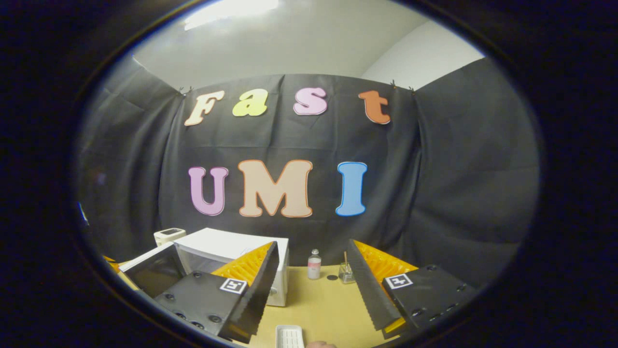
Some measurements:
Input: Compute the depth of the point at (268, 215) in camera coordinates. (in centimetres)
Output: 70.7 cm
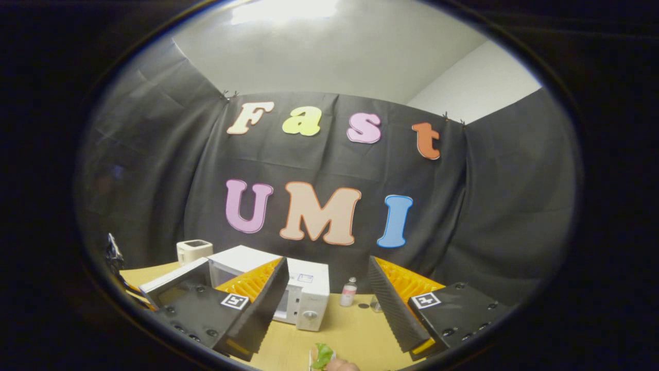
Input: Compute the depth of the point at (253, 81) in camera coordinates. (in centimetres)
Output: 168.6 cm
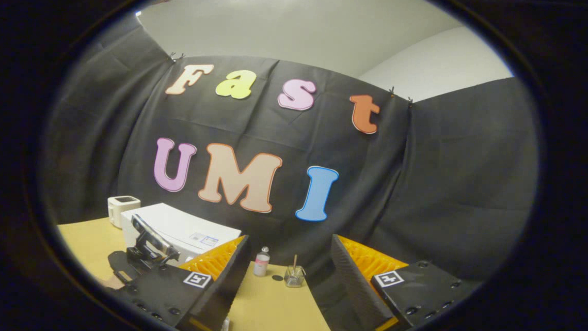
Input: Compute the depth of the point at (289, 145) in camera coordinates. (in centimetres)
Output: 77.1 cm
